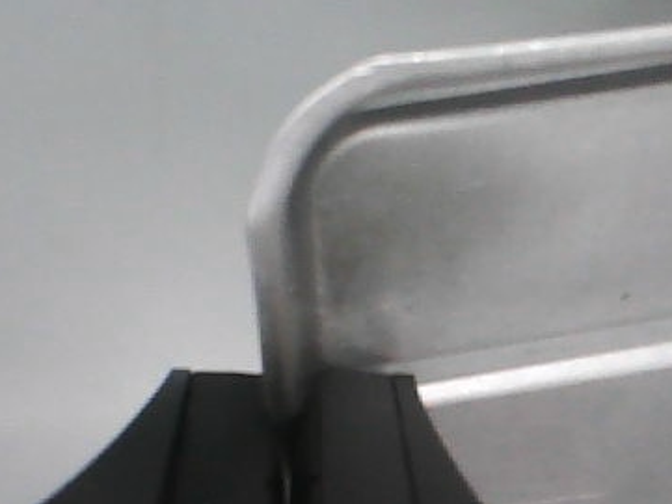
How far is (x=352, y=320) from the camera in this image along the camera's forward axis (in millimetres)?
141

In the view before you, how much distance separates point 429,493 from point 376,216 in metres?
0.05

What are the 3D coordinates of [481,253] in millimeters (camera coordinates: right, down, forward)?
(22, 0, 142)

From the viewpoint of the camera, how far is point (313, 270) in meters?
0.13

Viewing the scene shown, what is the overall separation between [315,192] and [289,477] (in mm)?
42

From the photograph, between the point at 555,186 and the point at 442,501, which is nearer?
the point at 442,501

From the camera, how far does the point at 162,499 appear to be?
0.290 ft

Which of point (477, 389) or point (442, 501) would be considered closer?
point (442, 501)

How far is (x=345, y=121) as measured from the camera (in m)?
0.13

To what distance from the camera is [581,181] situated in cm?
14.0

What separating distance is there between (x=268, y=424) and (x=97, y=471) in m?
0.02

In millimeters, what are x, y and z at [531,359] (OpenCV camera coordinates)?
(32, 18, 154)

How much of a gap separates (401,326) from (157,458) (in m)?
0.06

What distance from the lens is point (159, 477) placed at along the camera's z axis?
92 mm

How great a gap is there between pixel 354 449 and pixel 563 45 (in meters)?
0.07

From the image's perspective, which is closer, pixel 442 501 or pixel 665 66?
pixel 442 501

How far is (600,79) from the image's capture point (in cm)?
13.7

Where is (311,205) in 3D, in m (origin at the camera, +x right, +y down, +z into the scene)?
(-0.003, -0.007, 0.130)

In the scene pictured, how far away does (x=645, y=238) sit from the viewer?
147 mm

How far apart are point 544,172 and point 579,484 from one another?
6.5 centimetres

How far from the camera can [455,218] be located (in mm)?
138
